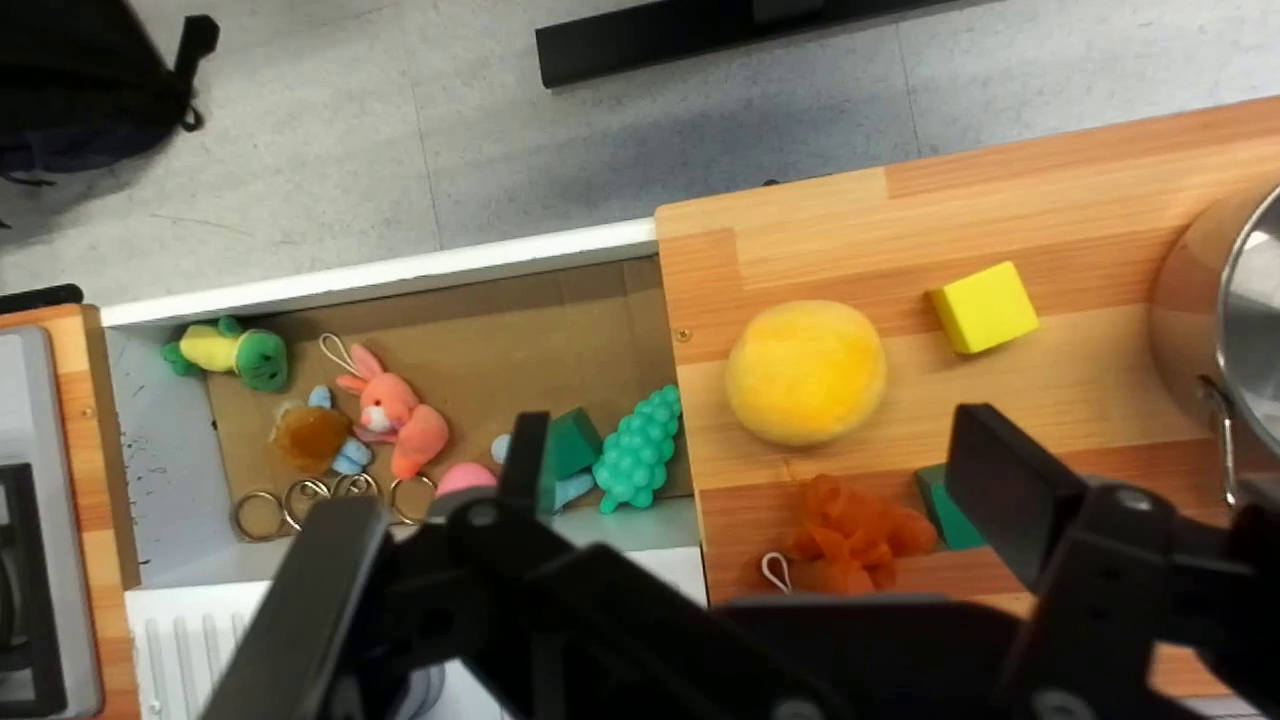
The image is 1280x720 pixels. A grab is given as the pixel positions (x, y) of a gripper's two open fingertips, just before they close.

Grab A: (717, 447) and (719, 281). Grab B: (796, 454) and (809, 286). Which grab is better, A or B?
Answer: B

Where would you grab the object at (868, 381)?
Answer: [[712, 420], [896, 319]]

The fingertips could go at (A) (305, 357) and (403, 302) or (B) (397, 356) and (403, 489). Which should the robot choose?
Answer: B

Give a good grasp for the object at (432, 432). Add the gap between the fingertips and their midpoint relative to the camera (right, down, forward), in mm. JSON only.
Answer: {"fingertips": [[347, 355], [450, 453]], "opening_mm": 90, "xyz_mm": [-152, 29, 468]}

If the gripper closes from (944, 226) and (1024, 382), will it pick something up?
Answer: Yes

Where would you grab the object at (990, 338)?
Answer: [[915, 332], [1032, 284]]

